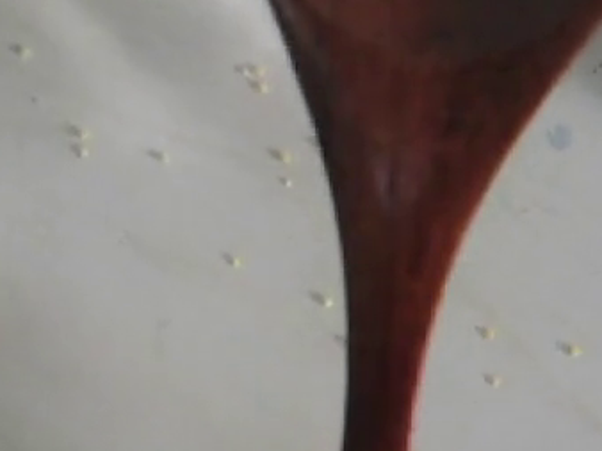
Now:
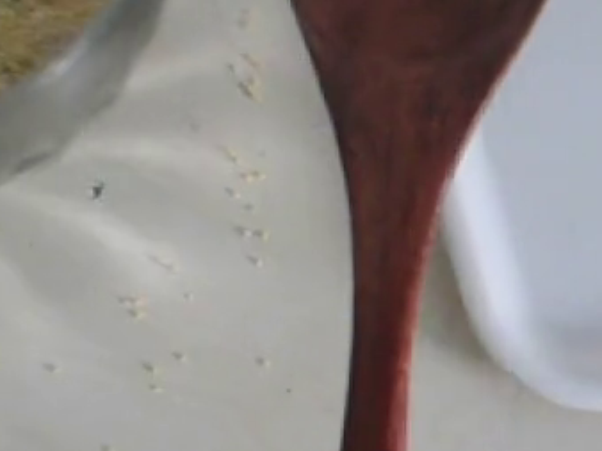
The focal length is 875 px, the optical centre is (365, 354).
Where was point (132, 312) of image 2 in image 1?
[254, 85]
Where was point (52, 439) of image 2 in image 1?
[164, 246]
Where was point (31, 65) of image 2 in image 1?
out of view
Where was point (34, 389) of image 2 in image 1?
[138, 183]
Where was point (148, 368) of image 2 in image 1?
[278, 155]
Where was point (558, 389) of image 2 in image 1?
out of view
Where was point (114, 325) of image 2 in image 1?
[233, 101]
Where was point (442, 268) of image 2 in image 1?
out of view
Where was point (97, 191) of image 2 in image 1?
out of view
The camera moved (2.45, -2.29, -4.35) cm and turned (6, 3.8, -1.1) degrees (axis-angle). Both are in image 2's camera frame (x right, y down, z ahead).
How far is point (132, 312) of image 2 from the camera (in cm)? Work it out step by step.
Match in image 1: (254, 85)
Lens distortion: small
Without the rotation = (254, 85) rotated by (-6, -3.8, 1.1) degrees = (202, 178)
Shift in y = 178 - 312 = -134 px
Pixels from centre = 178 - 354 = -176 px
Depth = (focal length × move down - pixels from centre × move ahead) / shift = (875 × (-2.29) - (-176) × (-4.35)) / (-134) = (-2003.75 - 765.6) / (-134) = -2769.35 / (-134) = 20.7 cm
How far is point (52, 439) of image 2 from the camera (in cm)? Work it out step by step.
Match in image 1: (164, 246)
Lens distortion: small
Without the rotation = (164, 246) rotated by (-6, -3.8, 1.1) degrees = (105, 333)
Shift in y = 333 - 439 = -106 px
Pixels from centre = 333 - 354 = -21 px
Depth = (focal length × move down - pixels from centre × move ahead) / shift = (875 × (-2.29) - (-21) × (-4.35)) / (-106) = (-2003.75 - 91.35) / (-106) = -2095.1 / (-106) = 19.8 cm
